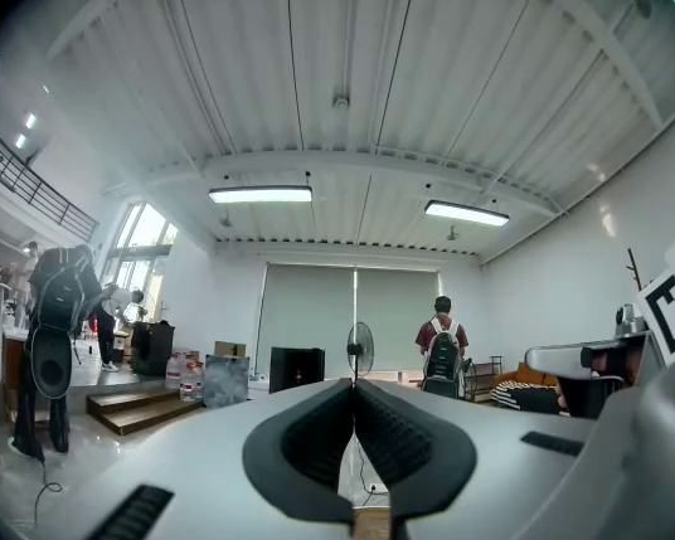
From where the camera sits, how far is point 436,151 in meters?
1.614

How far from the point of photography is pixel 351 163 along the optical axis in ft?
5.592

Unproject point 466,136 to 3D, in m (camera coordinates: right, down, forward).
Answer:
(1.186, -1.296, 1.376)

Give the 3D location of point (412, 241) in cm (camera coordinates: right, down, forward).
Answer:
(136.0, -54.3, 330.0)

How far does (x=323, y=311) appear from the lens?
3393mm

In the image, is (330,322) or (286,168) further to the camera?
(330,322)

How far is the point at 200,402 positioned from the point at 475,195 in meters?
4.782

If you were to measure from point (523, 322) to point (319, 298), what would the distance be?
12.345 ft

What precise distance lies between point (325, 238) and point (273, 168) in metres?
1.771

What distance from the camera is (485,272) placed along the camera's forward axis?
3.497 metres

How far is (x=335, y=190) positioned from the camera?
2321mm

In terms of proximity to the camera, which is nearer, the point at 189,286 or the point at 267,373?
the point at 267,373

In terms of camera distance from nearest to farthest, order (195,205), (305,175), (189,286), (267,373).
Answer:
(305,175) → (195,205) → (267,373) → (189,286)

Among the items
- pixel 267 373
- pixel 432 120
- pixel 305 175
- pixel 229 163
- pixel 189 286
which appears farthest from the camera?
pixel 189 286

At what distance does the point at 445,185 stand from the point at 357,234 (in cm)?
162.4

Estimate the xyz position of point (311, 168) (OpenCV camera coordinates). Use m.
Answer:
(-0.261, -1.003, 1.762)

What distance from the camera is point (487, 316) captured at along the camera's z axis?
124.18 inches

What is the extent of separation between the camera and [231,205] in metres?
2.606

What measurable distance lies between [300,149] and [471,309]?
3.945 meters

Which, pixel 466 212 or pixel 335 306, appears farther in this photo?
pixel 335 306

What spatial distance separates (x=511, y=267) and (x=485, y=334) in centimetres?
141.9

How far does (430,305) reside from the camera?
338.9 cm

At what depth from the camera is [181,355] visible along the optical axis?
2395 mm
